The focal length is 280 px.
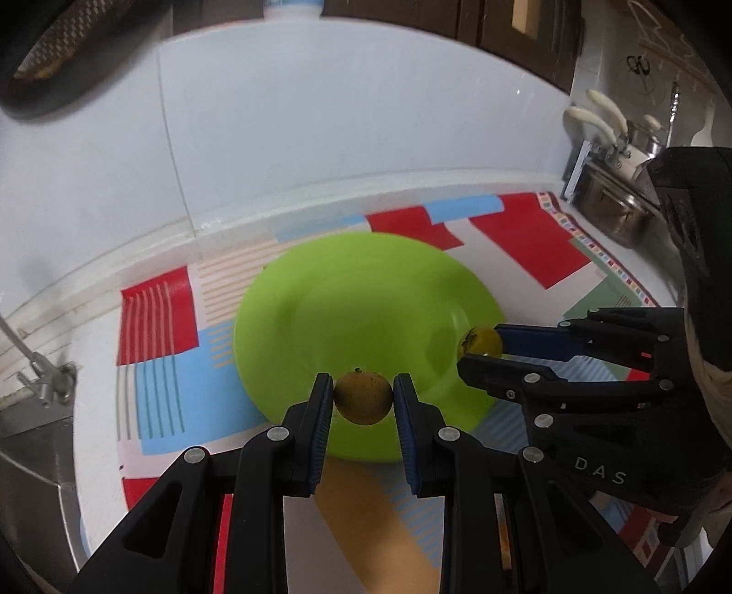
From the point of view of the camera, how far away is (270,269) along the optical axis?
0.242m

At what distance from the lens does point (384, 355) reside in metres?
0.209

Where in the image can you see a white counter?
(98, 365)

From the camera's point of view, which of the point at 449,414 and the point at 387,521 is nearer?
the point at 387,521

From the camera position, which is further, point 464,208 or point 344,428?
point 464,208

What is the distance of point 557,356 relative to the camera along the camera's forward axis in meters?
0.127

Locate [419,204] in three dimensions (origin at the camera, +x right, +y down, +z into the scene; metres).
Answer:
(0.074, -0.137, 0.343)

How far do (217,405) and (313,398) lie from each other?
0.402 feet

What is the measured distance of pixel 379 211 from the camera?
12.71 inches

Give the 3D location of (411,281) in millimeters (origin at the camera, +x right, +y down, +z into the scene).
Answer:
(45, -27, 258)

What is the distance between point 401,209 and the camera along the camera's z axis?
332mm

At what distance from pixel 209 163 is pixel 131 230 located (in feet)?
0.350

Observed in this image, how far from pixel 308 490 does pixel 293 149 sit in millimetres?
278

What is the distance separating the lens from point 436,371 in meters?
0.200

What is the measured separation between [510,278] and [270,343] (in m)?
0.260

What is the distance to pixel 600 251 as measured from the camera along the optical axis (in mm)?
367

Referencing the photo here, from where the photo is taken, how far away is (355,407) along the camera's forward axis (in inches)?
4.43

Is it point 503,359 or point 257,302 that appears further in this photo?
point 257,302
